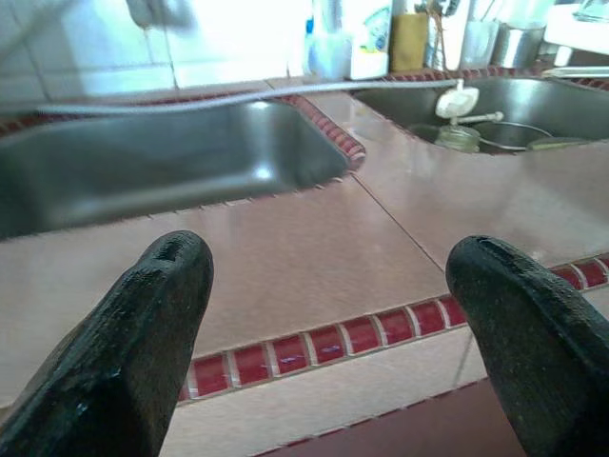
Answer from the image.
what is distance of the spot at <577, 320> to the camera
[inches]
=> 2.5 inches
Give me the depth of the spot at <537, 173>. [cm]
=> 34.4 centimeters
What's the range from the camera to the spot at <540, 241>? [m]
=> 0.260 meters
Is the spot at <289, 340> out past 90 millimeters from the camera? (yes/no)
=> yes
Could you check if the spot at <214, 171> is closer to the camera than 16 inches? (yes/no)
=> no
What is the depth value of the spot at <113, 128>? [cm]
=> 54.3 centimeters
